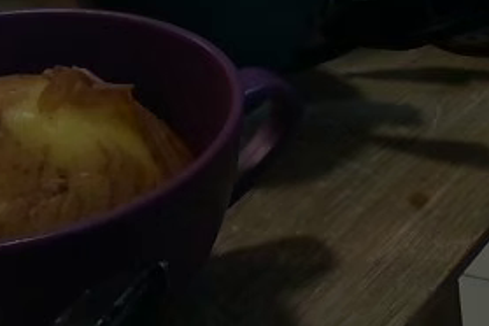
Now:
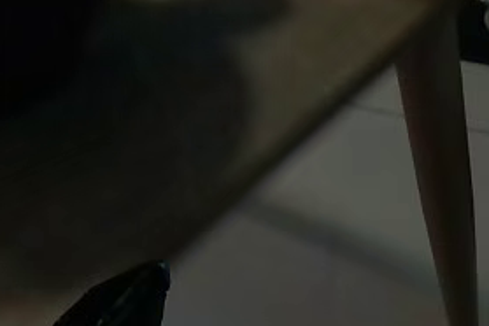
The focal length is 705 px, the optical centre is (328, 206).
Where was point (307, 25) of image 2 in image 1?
[351, 281]
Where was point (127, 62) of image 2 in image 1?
[198, 318]
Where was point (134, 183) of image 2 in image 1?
out of view
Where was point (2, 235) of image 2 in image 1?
out of view
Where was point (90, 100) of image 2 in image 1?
out of view
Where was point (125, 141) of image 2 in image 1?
out of view
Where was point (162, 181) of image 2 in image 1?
out of view
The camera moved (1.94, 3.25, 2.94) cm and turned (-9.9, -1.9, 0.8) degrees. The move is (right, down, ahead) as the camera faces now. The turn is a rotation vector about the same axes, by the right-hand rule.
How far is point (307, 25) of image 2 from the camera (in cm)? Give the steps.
In image 1: (351, 281)
Lens distortion: small
Without the rotation = (351, 281) rotated by (9.9, 1.9, -0.8) degrees = (375, 158)
Parallax in y = 158 − 25 = 133 px
Pixels from centre = 158 − 206 = -48 px
Depth = (focal length × move down − pixels from centre × move ahead) / parallax = (705 × 3.25 − (-48) × 2.94) / 133 = (2291.25 − (-141.12)) / 133 = 2432.37 / 133 = 18.3 cm
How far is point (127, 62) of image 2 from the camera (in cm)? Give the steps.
In image 1: (198, 318)
Lens distortion: small
Without the rotation = (198, 318) rotated by (9.9, 1.9, -0.8) degrees = (224, 197)
Parallax in y = 197 − 62 = 135 px
Pixels from centre = 197 − 206 = -9 px
Depth = (focal length × move down − pixels from centre × move ahead) / parallax = (705 × 3.25 − (-9) × 2.94) / 135 = (2291.25 − (-26.46)) / 135 = 2317.71 / 135 = 17.2 cm
